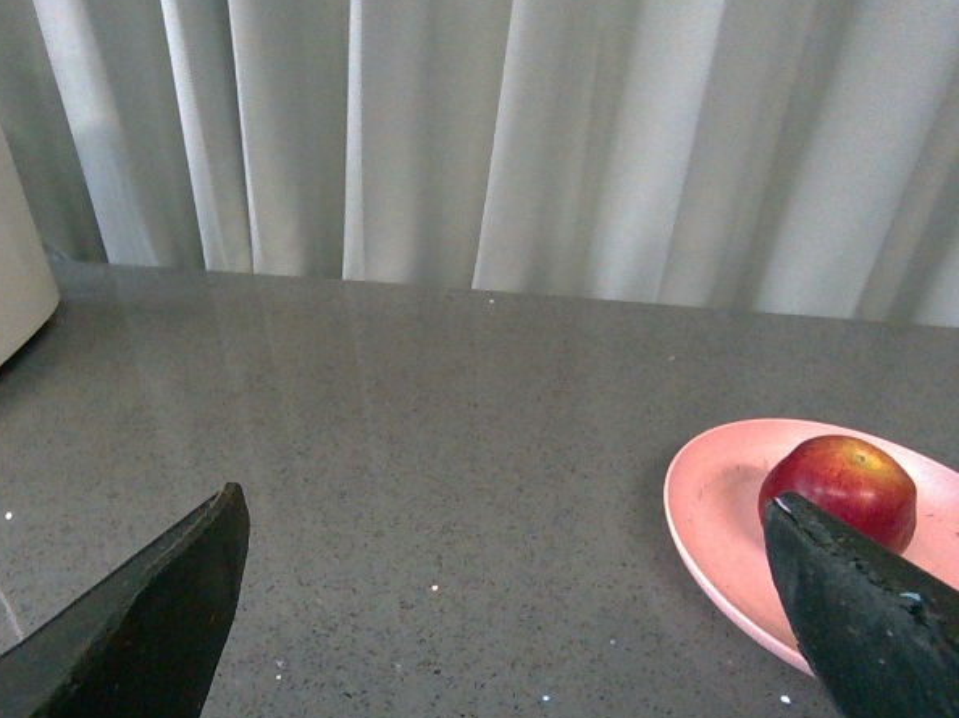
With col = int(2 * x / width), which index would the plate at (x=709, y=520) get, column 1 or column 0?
Column 1
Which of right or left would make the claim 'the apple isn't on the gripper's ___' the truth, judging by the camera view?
Left
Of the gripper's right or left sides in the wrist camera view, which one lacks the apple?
Left
